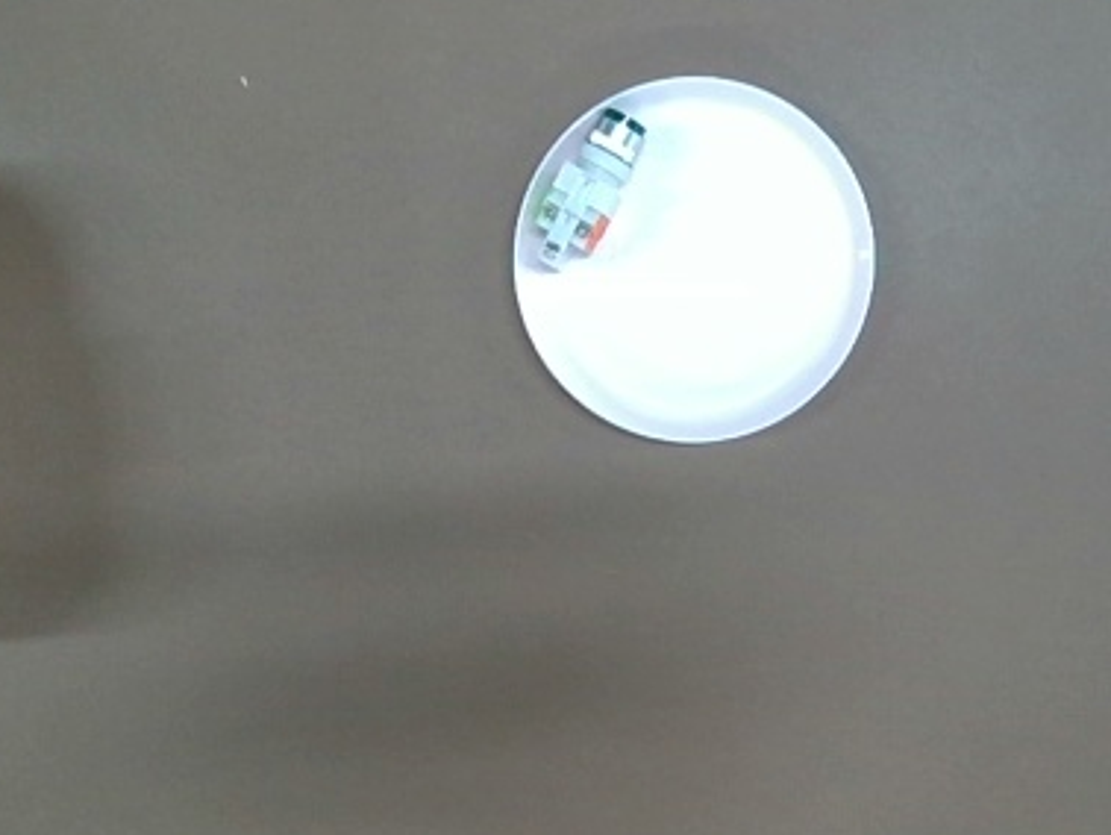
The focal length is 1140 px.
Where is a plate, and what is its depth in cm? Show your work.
Position in the image: (712, 313)
Opposite edges: (695, 77), (695, 442)
Span in the image = 442 - 77 = 365 px
True span ≈ 18.6 cm
Distance from the camera = focal length × true span / span in the image = 1140 × 18.6 / 365 = 58.1 cm
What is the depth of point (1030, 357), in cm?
59.9
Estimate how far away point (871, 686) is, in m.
0.626
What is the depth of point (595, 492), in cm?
61.6
